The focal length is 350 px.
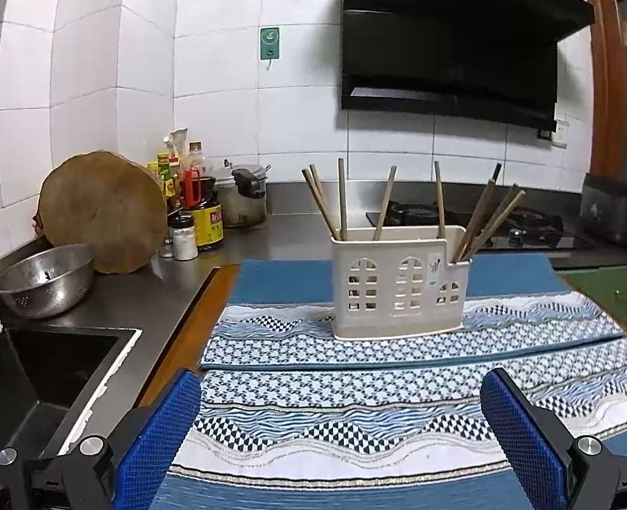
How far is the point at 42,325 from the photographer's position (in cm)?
54.0

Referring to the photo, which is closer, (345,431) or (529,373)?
(345,431)

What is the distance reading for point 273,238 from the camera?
100.7cm

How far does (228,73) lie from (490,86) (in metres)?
0.975

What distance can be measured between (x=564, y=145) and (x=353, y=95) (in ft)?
3.250

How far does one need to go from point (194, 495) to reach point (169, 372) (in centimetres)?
20.5

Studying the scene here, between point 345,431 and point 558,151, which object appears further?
point 558,151

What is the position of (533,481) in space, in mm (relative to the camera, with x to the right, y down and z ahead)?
(54, 57, 61)

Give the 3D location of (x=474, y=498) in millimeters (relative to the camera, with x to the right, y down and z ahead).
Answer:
(136, 211, 225)

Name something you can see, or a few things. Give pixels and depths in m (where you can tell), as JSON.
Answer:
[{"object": "metal colander", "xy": [44, 280]}, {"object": "pot", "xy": [246, 194], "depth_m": 1.017}, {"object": "round wooden board", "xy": [104, 212], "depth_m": 0.730}, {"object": "black sink", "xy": [30, 376]}, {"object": "cream plastic utensil holder", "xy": [397, 291], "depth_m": 0.452}]

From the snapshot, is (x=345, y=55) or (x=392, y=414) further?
(x=345, y=55)

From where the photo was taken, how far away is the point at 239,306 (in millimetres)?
578

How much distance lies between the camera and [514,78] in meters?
1.064

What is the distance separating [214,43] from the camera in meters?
1.103

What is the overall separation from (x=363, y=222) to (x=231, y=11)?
95.2 centimetres

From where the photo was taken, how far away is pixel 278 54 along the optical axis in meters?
1.127

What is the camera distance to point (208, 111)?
46.96 inches

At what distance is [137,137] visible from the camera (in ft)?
2.988
